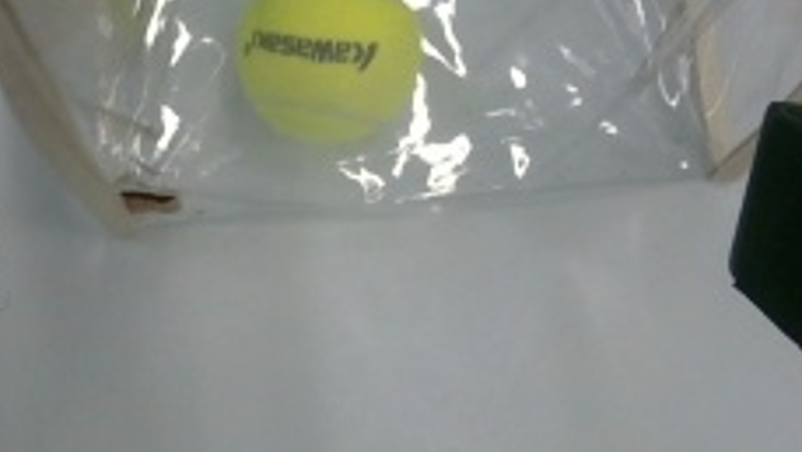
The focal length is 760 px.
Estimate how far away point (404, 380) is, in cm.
29.0
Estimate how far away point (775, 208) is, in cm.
8.2
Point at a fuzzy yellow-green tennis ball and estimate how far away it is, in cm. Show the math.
Position in the image: (327, 36)
Opposite edges: (239, 64), (418, 64)
Apparent span = 418 − 239 = 179 px
Physical span ≈ 6.1 cm
Depth = focal length × physical span ÷ apparent span = 760 × 6.1 ÷ 179 = 25.9 cm
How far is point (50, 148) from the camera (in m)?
0.18
